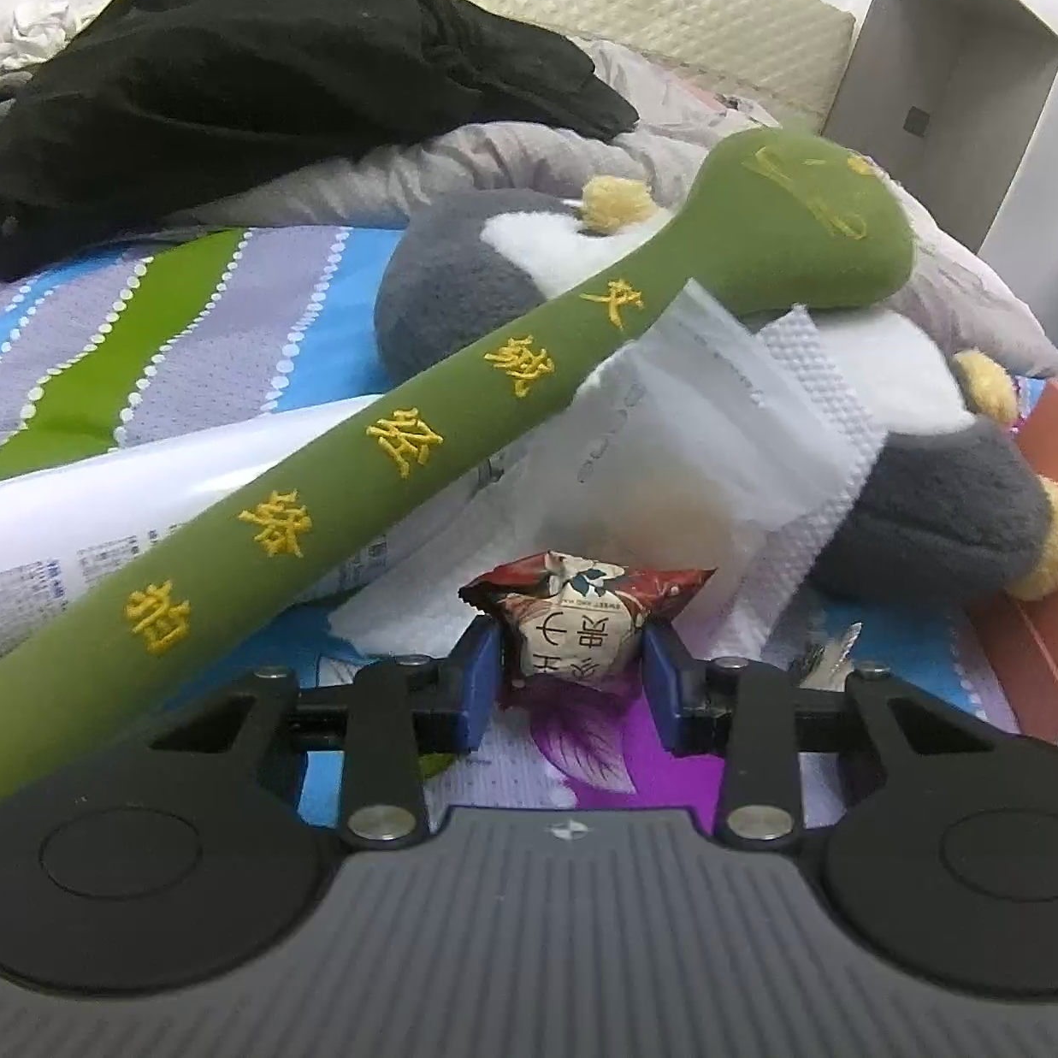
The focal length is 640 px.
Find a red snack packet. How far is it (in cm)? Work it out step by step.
Pixel: (583, 623)
Endpoints: (582, 557), (596, 688)
Apparent span = √((596 − 582)² + (688 − 557)²) = 132 px
Physical span ≈ 3.3 cm
Distance = focal length × physical span / apparent span = 640 × 3.3 / 132 = 16.0 cm
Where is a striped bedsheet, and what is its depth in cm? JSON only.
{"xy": [147, 375], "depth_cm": 23.2}
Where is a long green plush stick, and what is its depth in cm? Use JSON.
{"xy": [421, 452], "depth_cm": 15.3}
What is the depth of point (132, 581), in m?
0.121
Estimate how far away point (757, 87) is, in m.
1.519
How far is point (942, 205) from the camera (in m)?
1.642
